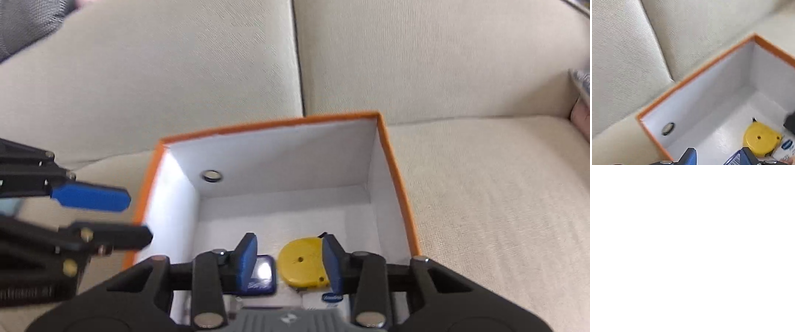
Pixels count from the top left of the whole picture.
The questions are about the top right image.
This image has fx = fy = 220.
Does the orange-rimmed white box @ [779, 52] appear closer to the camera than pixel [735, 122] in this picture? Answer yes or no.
yes
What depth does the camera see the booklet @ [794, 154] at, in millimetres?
288 millimetres
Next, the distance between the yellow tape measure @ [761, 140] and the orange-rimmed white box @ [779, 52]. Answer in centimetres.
12.9 centimetres
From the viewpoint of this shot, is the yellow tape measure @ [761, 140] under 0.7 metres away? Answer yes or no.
yes
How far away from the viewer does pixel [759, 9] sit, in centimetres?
57.7 centimetres
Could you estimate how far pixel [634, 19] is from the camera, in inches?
15.9 inches
